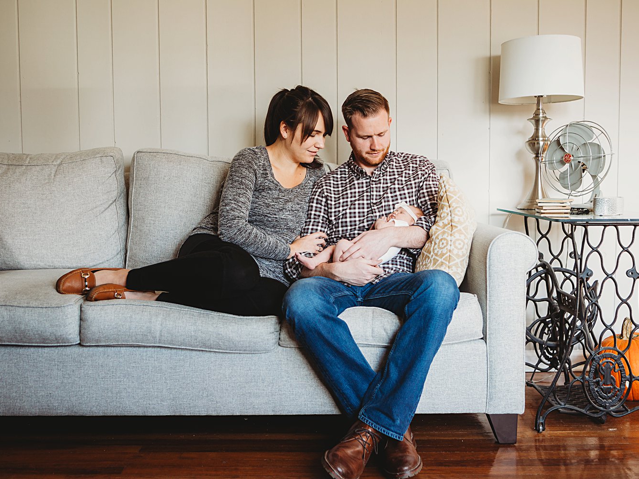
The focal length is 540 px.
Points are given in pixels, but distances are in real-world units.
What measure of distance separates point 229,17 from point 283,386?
5.65 ft

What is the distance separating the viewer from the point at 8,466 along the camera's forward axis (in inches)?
60.5

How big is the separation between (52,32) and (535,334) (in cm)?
249

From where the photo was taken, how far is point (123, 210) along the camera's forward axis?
226 centimetres

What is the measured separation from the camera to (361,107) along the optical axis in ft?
6.34

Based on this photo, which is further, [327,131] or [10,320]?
[327,131]

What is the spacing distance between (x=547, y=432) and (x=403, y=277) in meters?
0.70

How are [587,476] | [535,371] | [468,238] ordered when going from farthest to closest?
[535,371] > [468,238] > [587,476]

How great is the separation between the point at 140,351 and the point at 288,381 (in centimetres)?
46

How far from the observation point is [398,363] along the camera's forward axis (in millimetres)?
1513

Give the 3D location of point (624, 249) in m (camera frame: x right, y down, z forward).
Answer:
(1.10, 0.04, 1.99)

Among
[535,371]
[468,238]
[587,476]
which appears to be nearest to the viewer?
[587,476]

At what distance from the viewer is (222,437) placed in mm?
1741

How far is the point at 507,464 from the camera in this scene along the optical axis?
1.56 metres

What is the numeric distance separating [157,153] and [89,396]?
1.00m

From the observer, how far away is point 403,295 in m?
1.62

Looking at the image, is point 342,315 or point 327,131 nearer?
point 342,315

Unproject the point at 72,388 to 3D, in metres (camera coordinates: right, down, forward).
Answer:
(-0.75, 0.45, 1.63)

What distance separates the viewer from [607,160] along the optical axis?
2.49 metres

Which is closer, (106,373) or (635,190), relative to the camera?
(106,373)

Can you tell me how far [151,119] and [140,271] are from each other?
105 cm

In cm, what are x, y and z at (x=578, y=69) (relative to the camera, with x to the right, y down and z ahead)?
(103, -68, 219)

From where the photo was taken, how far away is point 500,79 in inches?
91.5
